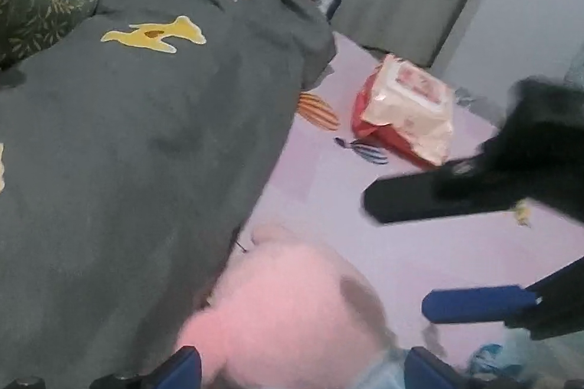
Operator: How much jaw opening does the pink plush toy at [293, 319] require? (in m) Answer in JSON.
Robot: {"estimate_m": 0.076}
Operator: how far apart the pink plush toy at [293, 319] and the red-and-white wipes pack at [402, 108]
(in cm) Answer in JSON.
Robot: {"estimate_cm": 32.9}
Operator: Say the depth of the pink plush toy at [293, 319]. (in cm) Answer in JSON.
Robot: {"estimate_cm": 18.5}
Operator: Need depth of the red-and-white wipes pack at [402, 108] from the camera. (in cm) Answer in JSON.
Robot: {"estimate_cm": 44.1}
